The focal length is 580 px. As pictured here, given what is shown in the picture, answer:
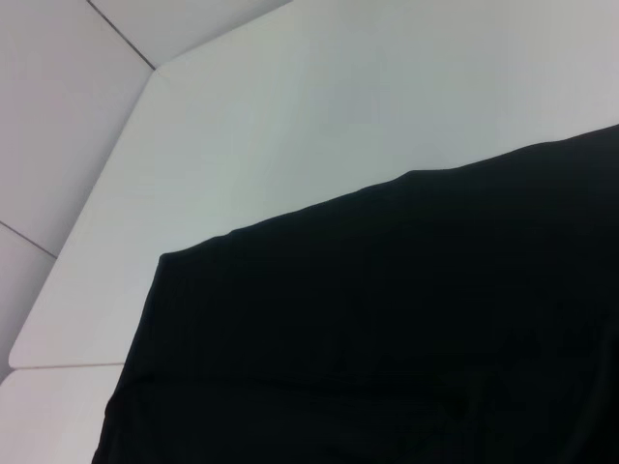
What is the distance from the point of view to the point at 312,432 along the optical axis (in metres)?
0.44

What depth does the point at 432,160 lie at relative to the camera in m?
0.53

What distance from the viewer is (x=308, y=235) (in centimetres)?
56.6

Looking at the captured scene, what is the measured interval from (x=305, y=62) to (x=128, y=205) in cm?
31.2

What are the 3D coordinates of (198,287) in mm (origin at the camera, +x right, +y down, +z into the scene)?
(-122, 56, 615)

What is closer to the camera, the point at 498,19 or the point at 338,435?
the point at 338,435

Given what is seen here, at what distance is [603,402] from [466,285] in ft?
0.41

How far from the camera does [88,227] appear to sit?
0.85m

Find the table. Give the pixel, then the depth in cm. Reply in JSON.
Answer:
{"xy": [290, 126], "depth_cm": 69.3}

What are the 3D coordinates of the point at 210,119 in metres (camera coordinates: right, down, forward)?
(-0.146, -0.160, 0.818)

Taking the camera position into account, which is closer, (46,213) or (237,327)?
(237,327)

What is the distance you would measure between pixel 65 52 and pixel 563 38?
71.5 cm

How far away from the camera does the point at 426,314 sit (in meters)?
0.44

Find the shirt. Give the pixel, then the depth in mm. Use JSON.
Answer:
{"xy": [387, 338], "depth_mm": 447}

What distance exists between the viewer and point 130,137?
93.3 cm

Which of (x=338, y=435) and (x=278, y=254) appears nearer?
(x=338, y=435)

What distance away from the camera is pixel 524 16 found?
0.57 meters

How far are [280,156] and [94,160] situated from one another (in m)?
0.40

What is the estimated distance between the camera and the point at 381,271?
488mm
